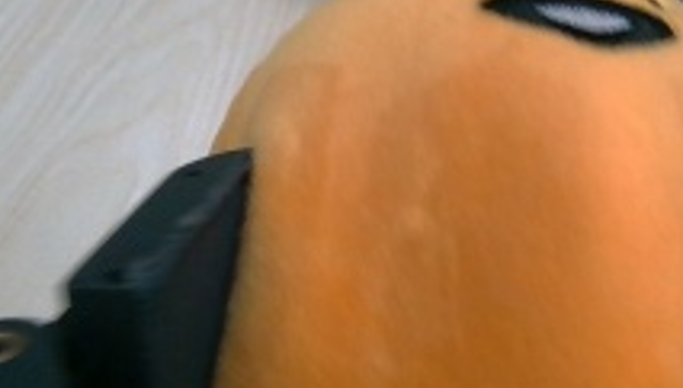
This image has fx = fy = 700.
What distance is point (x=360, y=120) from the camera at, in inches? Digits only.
3.5
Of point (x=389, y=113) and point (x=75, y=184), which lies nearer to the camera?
point (x=389, y=113)
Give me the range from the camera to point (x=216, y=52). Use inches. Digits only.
9.3
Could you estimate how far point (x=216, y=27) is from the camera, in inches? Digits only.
9.6
